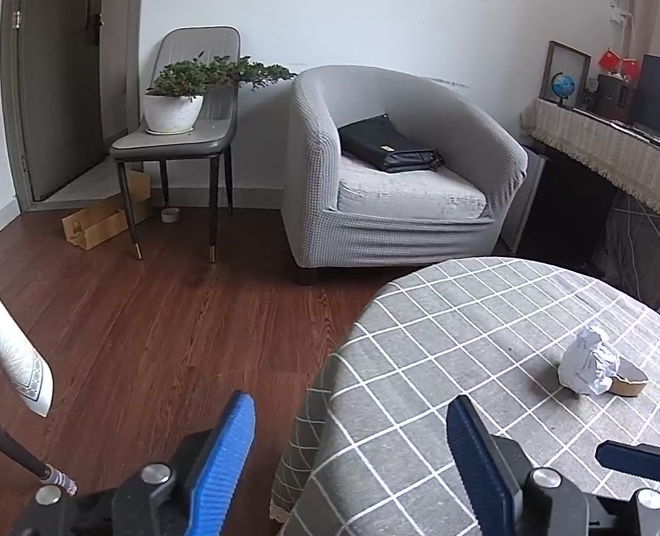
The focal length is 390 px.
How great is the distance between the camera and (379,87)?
137.9 cm

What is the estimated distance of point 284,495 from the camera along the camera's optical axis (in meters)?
0.454

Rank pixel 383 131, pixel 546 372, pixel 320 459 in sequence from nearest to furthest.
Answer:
pixel 320 459
pixel 546 372
pixel 383 131

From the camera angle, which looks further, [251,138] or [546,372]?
[251,138]

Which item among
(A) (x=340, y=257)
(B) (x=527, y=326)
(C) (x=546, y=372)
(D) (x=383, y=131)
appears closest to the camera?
(C) (x=546, y=372)

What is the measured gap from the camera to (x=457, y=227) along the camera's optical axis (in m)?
1.139

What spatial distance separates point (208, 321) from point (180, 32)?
116.3 cm

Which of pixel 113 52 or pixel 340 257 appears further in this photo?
pixel 113 52

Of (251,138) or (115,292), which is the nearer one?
(115,292)

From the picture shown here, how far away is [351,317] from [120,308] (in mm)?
721

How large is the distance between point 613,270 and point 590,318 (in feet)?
4.885

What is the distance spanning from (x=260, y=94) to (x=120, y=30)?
1505 mm

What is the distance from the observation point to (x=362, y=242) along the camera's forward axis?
3.664ft

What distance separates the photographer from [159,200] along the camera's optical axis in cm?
162.9

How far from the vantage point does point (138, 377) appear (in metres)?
0.862

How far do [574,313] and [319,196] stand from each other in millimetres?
751

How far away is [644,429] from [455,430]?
27.0 cm

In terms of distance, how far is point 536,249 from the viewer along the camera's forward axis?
156.1cm

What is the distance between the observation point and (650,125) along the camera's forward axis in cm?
116.1

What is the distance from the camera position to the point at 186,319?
106.4 centimetres

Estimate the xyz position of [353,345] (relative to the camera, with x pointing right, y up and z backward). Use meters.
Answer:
(0.018, -0.060, -0.292)

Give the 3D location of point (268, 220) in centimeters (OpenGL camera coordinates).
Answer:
(-26.3, 20.2, -162.8)

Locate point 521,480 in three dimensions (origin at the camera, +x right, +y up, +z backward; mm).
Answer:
(44, -48, -70)
